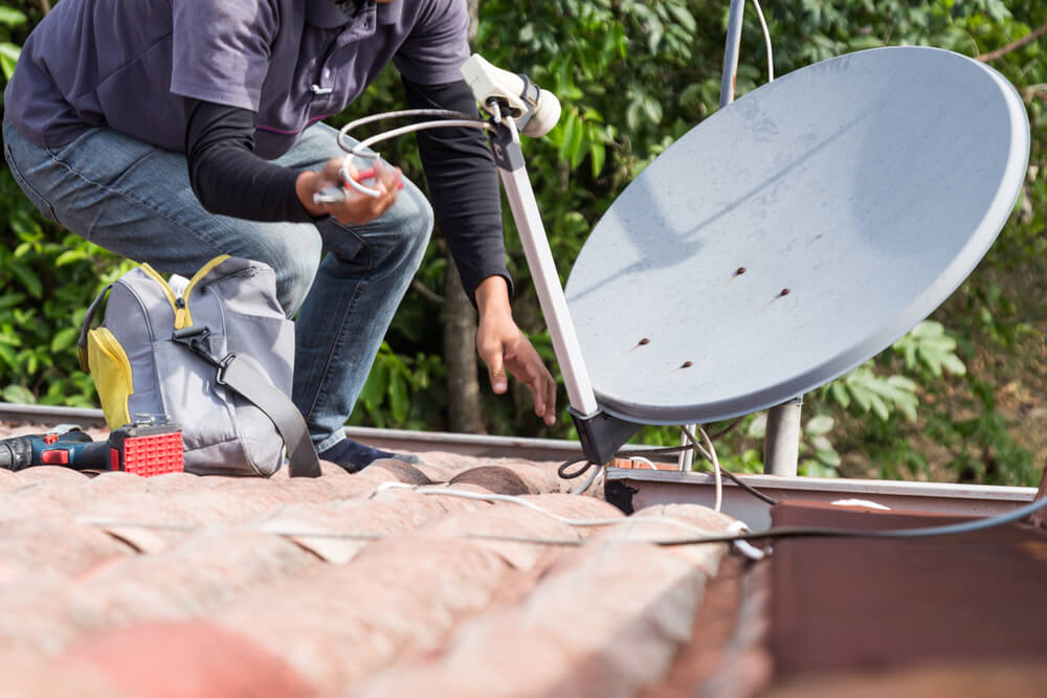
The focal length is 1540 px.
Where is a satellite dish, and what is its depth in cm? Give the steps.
Pixel: (796, 232)
Edges: (588, 370), (1012, 91)
Apparent size = sqrt((1012 - 588)**2 + (370 - 91)**2) = 508 px
True size ~ 75.5 cm
Depth = focal length * true size / apparent size = 1540 * 75.5 / 508 = 228.9 cm
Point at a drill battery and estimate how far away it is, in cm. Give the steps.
Pixel: (147, 449)
Edges: (109, 449), (181, 448)
Apparent size = sqrt((181 - 109)**2 + (449 - 448)**2) = 72 px
True size ~ 10.6 cm
Depth = focal length * true size / apparent size = 1540 * 10.6 / 72 = 226.7 cm
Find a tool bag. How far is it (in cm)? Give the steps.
Pixel: (202, 364)
Edges: (110, 285), (317, 465)
Apparent size = sqrt((317 - 110)**2 + (465 - 285)**2) = 274 px
True size ~ 42.5 cm
Depth = focal length * true size / apparent size = 1540 * 42.5 / 274 = 238.9 cm
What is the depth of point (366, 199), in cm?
192.9
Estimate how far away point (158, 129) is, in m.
2.50
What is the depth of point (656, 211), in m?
2.52
